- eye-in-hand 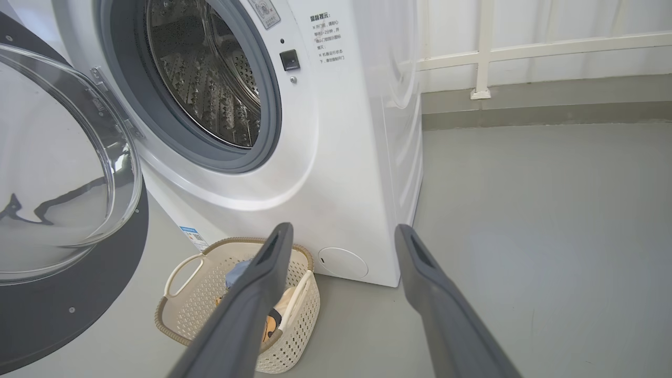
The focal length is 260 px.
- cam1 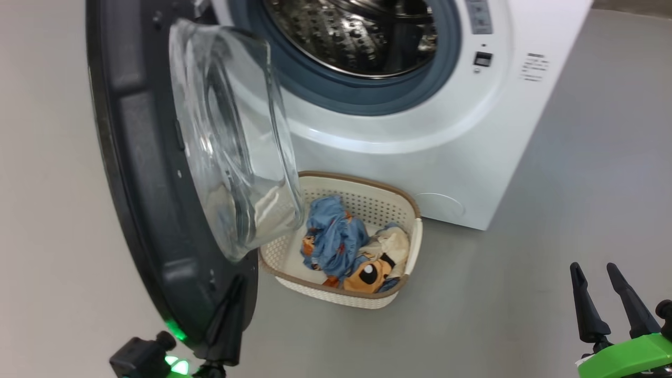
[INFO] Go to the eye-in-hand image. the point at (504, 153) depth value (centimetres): 81.4
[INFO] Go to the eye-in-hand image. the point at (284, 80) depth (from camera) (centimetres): 33.3
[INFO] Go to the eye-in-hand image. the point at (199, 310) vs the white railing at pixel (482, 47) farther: white railing at pixel (482, 47)
